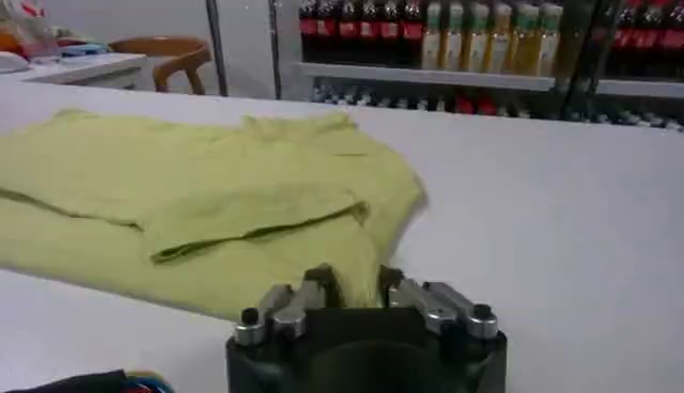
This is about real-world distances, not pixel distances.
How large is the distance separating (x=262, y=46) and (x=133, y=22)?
79.6 cm

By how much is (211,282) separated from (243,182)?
14.2cm

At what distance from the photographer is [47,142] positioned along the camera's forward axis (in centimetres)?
43.4

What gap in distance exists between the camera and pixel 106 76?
942 millimetres

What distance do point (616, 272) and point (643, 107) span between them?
141.7 cm

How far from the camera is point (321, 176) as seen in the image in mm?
360

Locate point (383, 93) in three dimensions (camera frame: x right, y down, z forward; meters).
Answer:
(0.154, -0.457, 1.473)

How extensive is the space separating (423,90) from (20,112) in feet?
4.068

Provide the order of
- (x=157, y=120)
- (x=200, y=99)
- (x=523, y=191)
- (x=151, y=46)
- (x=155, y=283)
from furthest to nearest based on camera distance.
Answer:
(x=151, y=46) > (x=200, y=99) > (x=157, y=120) > (x=523, y=191) > (x=155, y=283)

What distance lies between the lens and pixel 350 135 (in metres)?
0.464

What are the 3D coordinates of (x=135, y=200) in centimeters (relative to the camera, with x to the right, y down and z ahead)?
(-19.0, -0.3, 31.7)

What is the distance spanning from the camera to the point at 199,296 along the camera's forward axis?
0.219 m

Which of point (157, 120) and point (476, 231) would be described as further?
point (157, 120)

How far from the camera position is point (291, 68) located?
1.281 m

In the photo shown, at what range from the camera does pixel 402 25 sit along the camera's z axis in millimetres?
1164

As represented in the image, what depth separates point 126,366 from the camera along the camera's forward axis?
0.584 ft

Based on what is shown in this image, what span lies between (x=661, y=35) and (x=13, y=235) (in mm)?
1496

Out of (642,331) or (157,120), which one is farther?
(157,120)

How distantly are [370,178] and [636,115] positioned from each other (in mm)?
1334

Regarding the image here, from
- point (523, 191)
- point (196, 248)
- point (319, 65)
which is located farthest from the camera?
point (319, 65)

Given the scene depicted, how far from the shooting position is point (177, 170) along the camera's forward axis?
0.373m

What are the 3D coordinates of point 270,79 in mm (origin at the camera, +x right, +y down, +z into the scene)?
(-416, -683, 1949)

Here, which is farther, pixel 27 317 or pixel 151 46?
pixel 151 46
